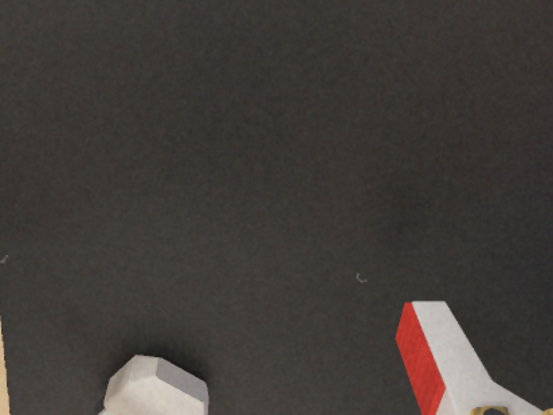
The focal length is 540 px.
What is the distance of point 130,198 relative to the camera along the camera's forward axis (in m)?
0.138

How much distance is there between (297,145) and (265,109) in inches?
0.48

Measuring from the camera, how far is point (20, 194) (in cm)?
13.6

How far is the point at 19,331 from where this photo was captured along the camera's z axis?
162 mm

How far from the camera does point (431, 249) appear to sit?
15.1 cm

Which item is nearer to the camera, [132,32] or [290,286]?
[132,32]

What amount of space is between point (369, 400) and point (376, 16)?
126mm

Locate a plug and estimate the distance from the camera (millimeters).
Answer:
[153, 402], 163 millimeters

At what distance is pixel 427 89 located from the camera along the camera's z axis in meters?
0.126

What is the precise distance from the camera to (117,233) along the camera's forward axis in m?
0.144

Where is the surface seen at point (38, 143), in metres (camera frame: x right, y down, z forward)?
(-0.058, -0.016, 0.128)

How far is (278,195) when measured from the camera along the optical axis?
5.50 inches

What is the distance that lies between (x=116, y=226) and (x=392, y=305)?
0.271 feet

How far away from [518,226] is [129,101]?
4.11 inches

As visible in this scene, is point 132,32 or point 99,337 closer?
point 132,32

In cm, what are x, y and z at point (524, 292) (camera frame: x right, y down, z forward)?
(7.0, 2.4, 16.1)

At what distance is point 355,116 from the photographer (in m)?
0.129
